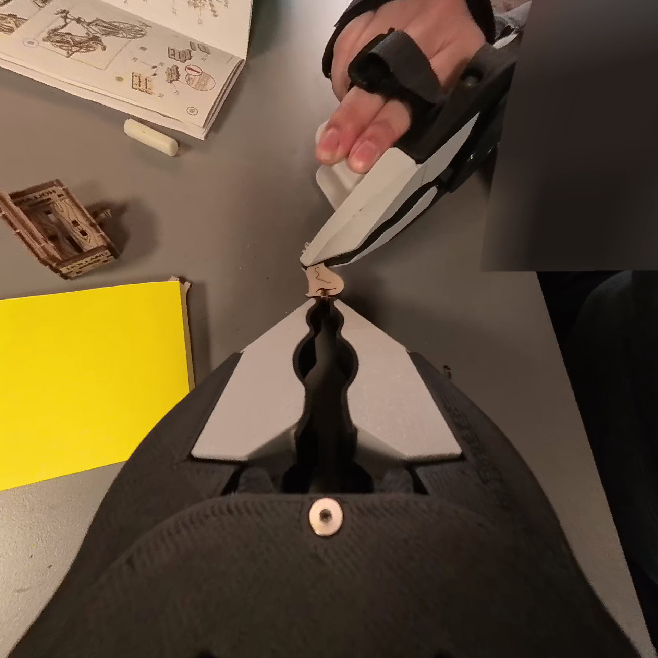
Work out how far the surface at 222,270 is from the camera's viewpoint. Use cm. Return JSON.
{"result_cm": 15.4}
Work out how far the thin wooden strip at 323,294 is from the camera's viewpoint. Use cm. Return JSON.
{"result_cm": 13.2}
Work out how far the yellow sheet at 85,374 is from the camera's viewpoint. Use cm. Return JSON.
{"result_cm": 11.7}
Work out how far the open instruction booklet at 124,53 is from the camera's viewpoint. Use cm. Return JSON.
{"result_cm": 17.4}
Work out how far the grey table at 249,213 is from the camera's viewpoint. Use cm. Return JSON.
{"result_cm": 16.9}
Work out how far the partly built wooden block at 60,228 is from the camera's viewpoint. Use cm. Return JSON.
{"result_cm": 13.1}
